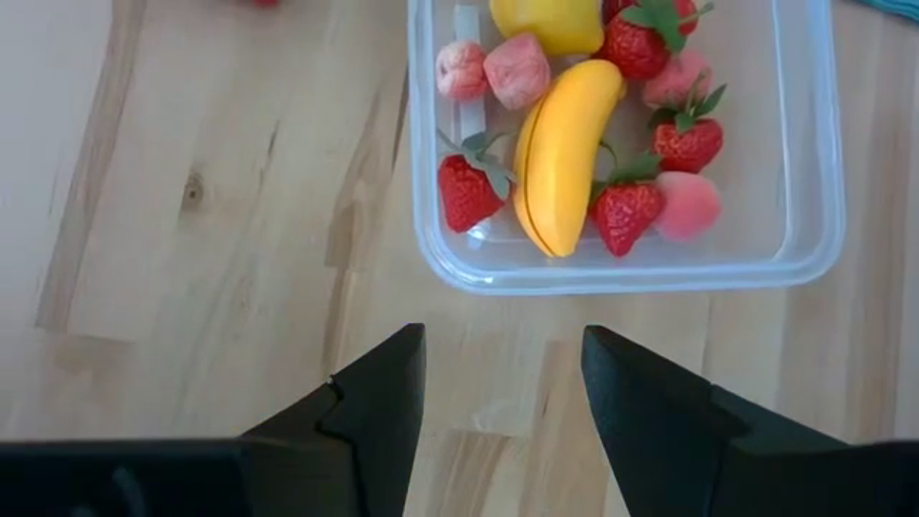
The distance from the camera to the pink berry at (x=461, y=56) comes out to eight inches.
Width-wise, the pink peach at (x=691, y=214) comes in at one inch.
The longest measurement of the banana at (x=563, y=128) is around three inches.
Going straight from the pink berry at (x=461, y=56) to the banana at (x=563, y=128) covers two inches.
